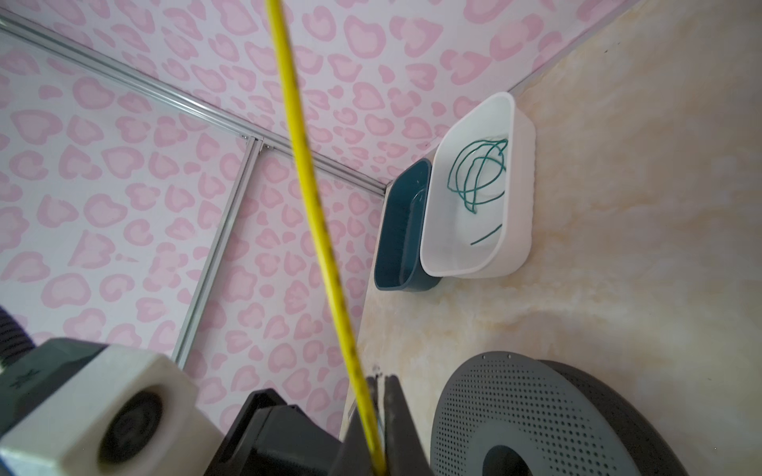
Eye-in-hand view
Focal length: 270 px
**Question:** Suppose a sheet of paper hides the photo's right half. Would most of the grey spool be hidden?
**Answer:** Yes.

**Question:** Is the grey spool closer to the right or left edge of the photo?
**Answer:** Right.

